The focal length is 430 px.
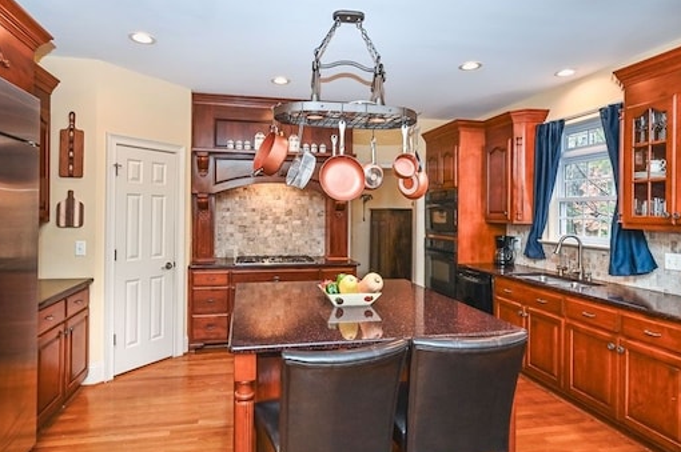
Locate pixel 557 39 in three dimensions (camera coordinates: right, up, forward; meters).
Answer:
(1.44, 1.26, 2.95)

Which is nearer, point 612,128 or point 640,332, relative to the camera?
point 640,332

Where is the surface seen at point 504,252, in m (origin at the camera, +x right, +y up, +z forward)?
(1.70, -0.28, 4.62)

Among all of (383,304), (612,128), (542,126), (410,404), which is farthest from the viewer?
(542,126)

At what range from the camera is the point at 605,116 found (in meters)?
3.48

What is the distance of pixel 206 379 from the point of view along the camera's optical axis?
11.6 ft

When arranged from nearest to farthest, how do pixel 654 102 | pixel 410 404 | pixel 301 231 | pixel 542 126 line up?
pixel 410 404 → pixel 654 102 → pixel 542 126 → pixel 301 231

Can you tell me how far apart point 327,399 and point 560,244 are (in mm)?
3117

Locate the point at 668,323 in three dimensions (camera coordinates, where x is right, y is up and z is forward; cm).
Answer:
(180, -54, 252)

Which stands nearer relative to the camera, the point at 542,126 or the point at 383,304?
the point at 383,304

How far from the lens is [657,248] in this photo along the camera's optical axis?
3235 mm

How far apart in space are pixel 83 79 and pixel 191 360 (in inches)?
104

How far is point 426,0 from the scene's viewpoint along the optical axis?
239 centimetres

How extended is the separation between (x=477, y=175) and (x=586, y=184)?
102 cm

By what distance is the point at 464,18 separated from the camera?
2.62 meters

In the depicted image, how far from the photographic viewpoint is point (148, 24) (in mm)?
2623

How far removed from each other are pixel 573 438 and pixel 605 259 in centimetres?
153

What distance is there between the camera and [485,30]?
2.79 meters

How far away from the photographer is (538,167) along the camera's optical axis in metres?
4.15

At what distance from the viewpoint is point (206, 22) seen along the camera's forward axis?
8.52 ft

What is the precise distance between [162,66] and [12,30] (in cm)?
140

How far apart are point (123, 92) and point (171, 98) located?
0.51 meters

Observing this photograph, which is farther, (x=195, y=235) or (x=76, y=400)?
(x=195, y=235)
